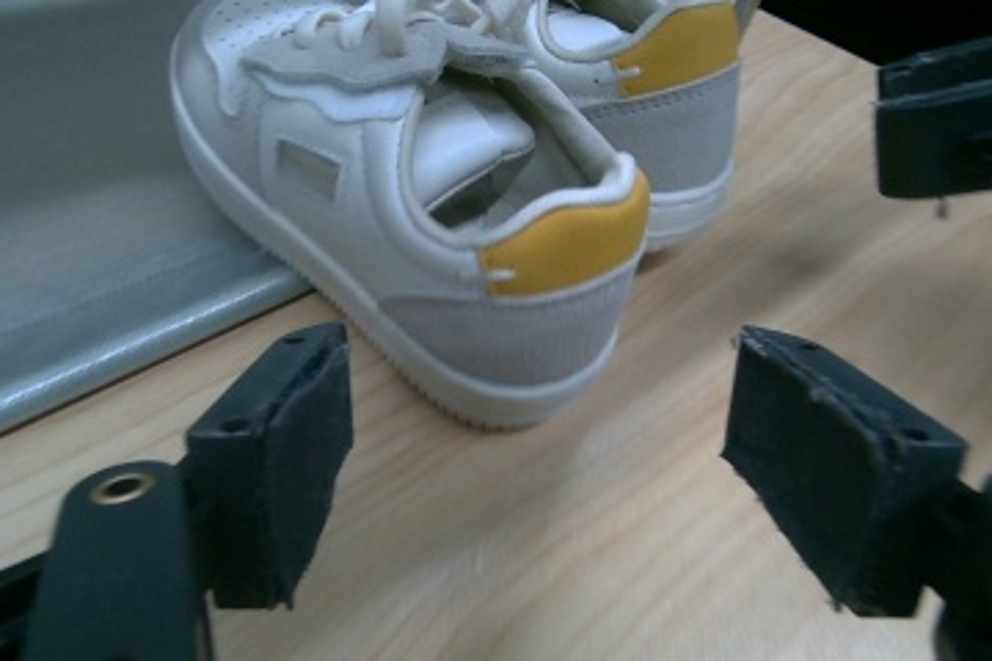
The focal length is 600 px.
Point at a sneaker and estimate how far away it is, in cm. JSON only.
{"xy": [395, 152], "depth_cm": 12.5}
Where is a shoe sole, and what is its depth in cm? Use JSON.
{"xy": [489, 406], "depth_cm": 14.6}
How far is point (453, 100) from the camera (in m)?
0.147
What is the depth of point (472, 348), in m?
0.131
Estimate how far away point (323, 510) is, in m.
0.088
